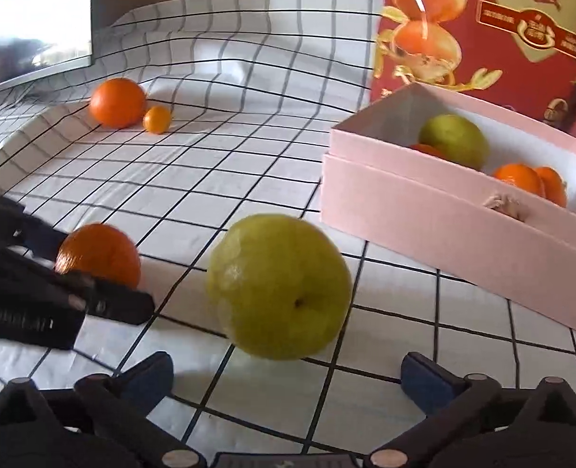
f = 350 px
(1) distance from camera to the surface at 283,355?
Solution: 127 mm
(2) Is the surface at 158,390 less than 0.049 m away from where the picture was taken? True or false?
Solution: false
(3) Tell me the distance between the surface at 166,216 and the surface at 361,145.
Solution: 146 mm
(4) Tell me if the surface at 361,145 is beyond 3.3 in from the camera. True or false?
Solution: true
